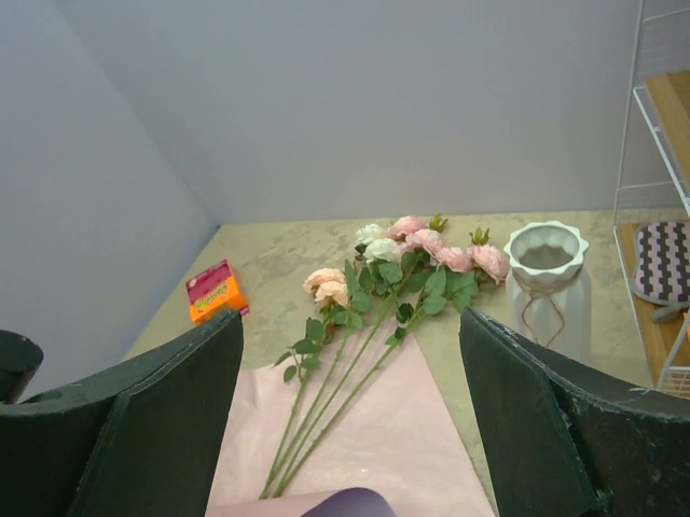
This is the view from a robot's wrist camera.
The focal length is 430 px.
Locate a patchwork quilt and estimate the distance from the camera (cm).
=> not in this picture
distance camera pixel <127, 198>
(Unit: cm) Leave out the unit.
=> 91.7
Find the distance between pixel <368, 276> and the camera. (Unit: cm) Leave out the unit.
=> 72.6
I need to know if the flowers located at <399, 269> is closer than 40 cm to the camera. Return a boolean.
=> false
